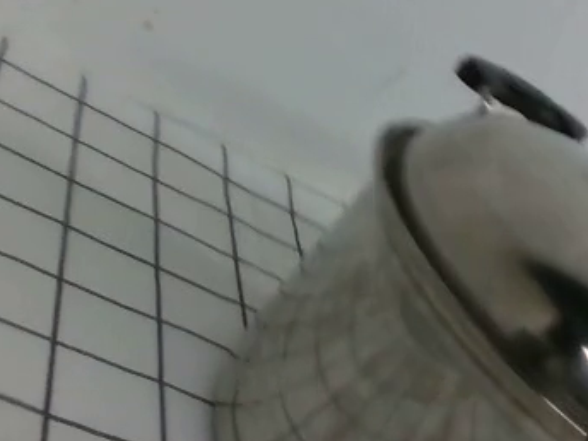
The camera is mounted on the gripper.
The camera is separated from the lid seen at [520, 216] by 36 centimetres.
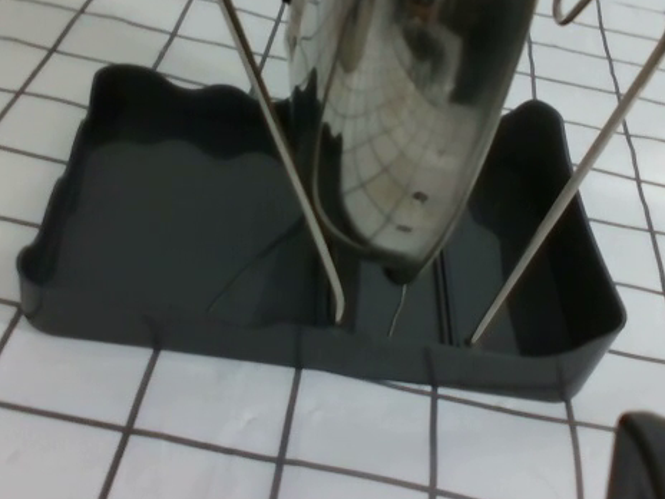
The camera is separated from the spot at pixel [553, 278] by 36 centimetres.
